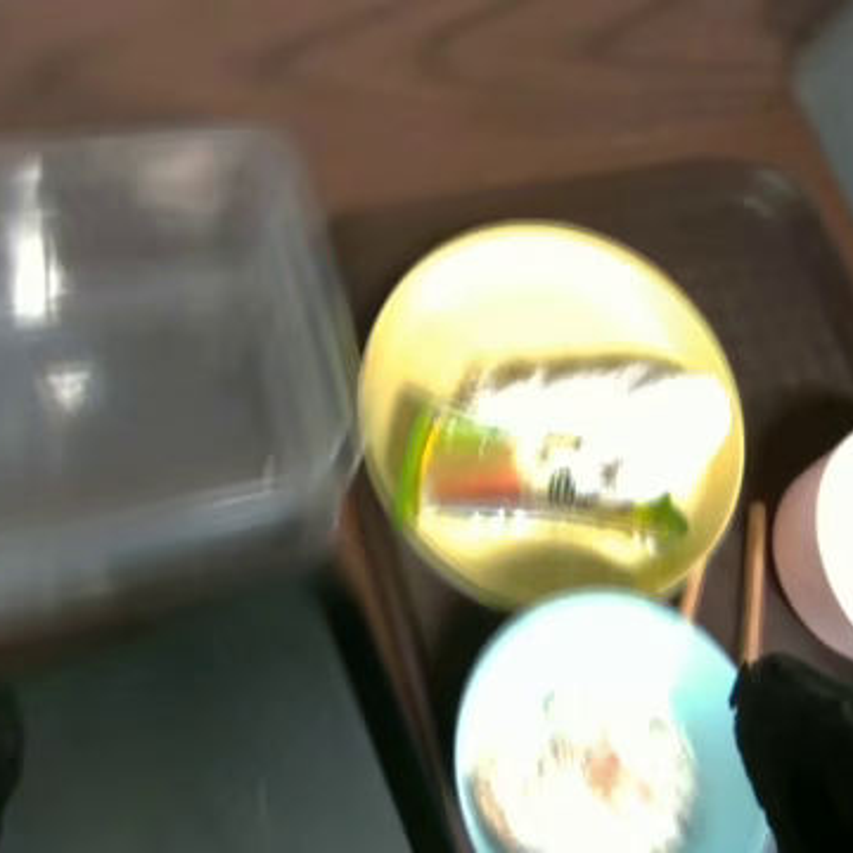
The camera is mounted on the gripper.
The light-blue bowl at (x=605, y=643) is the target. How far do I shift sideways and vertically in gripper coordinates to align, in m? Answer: Right 0.094 meters and down 0.139 meters
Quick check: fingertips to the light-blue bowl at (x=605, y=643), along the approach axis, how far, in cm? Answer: 16.6 centimeters
